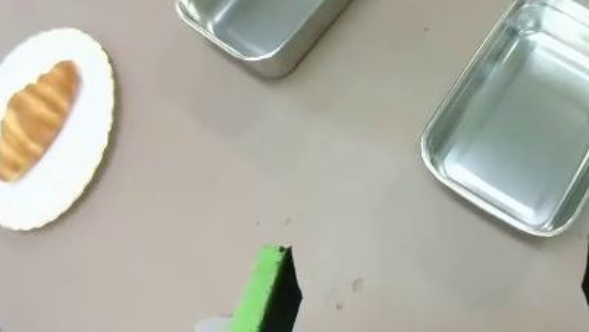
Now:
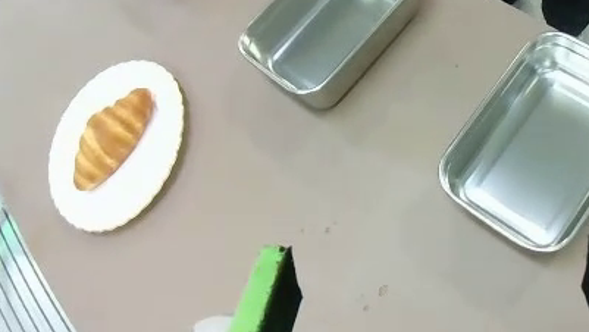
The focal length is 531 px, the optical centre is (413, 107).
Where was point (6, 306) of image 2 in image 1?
out of view
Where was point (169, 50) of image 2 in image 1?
[96, 16]
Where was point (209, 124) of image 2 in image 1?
[143, 99]
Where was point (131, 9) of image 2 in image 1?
out of view
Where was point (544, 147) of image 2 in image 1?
[529, 118]
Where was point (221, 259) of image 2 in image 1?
[166, 257]
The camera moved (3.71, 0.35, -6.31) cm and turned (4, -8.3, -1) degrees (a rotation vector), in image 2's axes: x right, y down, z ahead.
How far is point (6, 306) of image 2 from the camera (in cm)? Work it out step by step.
In image 1: out of view, so can't triangulate
Estimated depth: about 64.8 cm
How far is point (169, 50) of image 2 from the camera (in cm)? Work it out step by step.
In image 1: (96, 16)
Lens distortion: too large to triangulate
Estimated depth: about 62.5 cm
